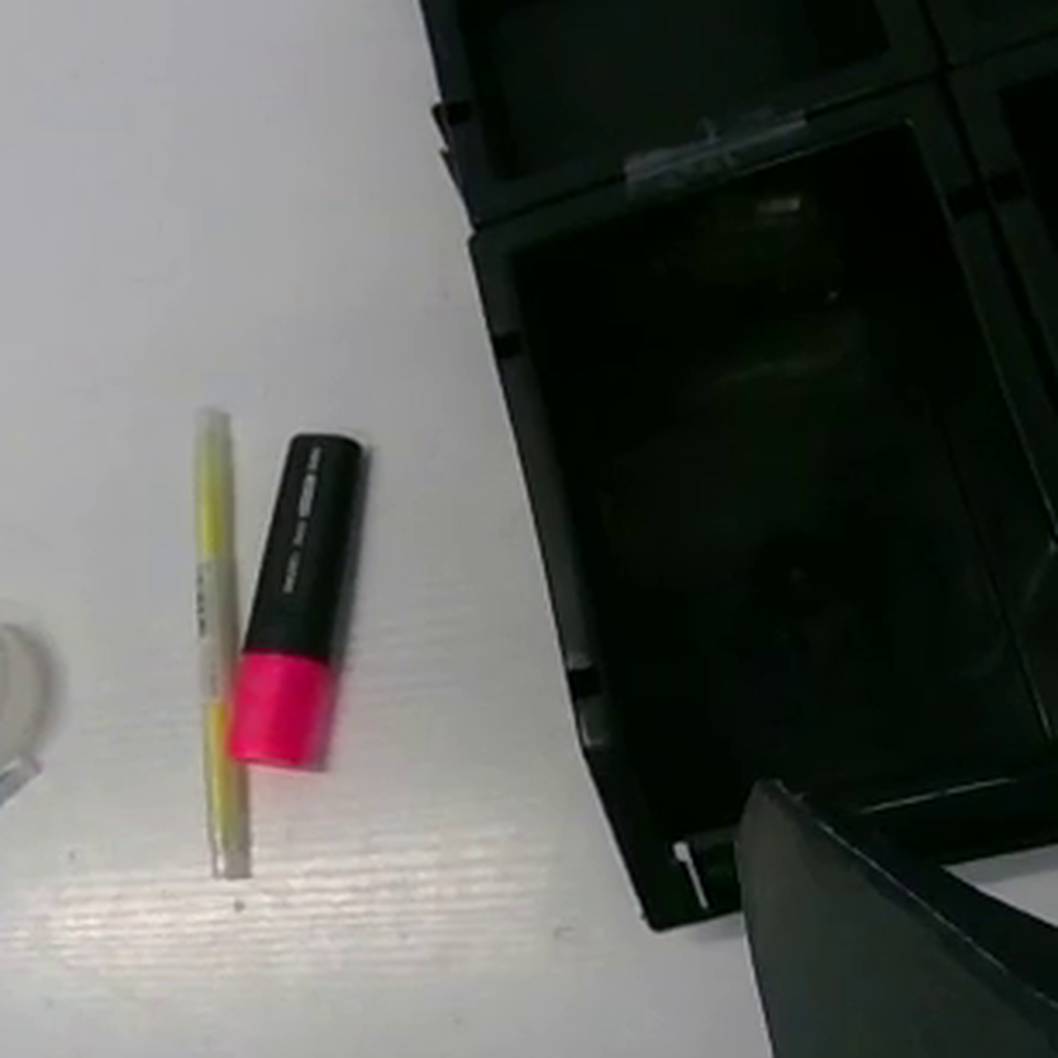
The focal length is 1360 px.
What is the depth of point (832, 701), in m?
0.371
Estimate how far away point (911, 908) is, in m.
0.104
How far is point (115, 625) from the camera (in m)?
0.442
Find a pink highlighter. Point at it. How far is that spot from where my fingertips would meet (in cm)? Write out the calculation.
Where the fingertips would meet: pixel (346, 812), depth: about 14.9 cm
Pink highlighter: pixel (287, 597), depth: about 40.9 cm
Ahead = object depth - fingertip depth = 40.9 - 14.9 = 26.0 cm
Right of the fingertips: about -2.8 cm
Down from the fingertips: about -3.1 cm
Total distance = sqrt(ahead^2 + right^2 + down^2) = sqrt(26.0^2 + (-2.8)^2 + (-3.1)^2) = 26.3 cm
